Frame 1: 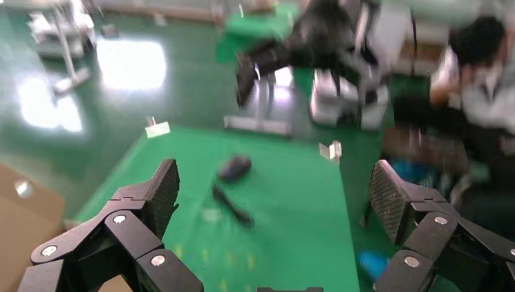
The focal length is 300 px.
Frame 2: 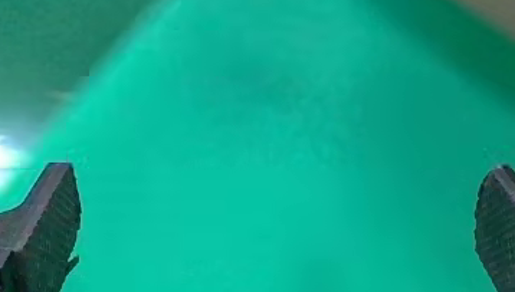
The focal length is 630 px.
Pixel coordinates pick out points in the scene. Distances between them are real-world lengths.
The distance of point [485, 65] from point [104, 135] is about 16.6 centimeters.
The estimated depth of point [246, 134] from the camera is 27.1 centimeters.
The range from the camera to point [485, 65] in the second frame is 25.9 centimeters.
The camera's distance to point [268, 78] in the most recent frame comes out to 27.3 centimeters.
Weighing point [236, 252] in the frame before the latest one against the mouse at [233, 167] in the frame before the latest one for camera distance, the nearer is point [236, 252] in the frame before the latest one.
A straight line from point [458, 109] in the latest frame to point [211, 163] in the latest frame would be 10.5 centimeters long.
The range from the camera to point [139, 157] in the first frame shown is 70.1 centimeters.
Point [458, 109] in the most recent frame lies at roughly 25.8 centimeters from the camera.
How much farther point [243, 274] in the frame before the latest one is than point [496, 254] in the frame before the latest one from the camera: 39.6 centimeters.
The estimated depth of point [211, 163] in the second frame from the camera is 27.1 centimeters.
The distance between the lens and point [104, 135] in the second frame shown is 28.0 centimeters.
